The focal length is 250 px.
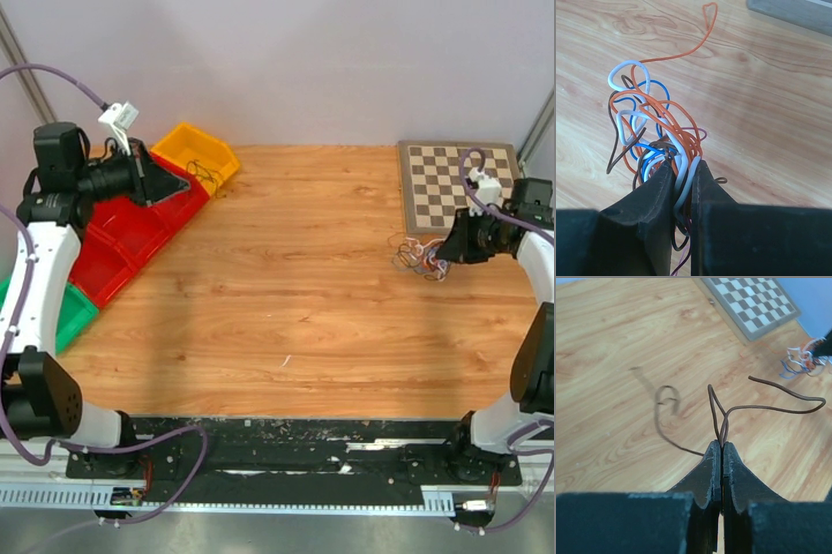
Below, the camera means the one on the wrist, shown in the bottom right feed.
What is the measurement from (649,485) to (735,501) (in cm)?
38.4

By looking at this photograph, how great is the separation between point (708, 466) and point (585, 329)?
18.88 inches

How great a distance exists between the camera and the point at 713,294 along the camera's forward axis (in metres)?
0.639

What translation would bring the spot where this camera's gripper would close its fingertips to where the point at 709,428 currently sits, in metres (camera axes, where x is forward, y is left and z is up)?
(0.363, -0.016, -0.007)

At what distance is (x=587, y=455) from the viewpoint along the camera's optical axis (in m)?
0.414

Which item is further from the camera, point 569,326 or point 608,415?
point 569,326

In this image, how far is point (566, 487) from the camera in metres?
0.387

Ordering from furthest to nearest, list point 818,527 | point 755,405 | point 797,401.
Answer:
1. point 797,401
2. point 755,405
3. point 818,527

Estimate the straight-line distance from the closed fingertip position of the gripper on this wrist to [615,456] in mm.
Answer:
319

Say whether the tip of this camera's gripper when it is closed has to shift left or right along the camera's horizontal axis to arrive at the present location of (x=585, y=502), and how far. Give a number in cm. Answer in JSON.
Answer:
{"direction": "left", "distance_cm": 3.2}

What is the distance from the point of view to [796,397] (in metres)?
0.644

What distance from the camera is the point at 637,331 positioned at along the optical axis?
533 mm

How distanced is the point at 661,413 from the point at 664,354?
0.444ft

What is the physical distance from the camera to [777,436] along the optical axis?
0.570 meters

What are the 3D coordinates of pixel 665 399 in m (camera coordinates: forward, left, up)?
(0.500, 0.054, 0.033)

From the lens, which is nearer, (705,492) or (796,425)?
(705,492)

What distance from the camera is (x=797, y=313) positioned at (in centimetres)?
75.3

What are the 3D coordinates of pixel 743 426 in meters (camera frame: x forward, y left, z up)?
(0.545, -0.112, -0.024)

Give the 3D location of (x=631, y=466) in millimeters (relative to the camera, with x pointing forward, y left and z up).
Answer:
(431, 103, -84)

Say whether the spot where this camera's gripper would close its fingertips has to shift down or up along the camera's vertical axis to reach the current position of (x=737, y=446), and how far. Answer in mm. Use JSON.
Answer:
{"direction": "down", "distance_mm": 45}

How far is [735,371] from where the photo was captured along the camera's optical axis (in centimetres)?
59.7

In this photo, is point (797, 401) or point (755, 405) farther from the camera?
point (797, 401)

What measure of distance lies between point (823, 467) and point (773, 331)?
408 mm

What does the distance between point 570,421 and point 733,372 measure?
35.8 centimetres

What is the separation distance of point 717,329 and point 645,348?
7.98 inches

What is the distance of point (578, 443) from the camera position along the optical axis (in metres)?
0.416

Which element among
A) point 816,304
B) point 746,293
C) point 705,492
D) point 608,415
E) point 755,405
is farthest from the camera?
point 816,304
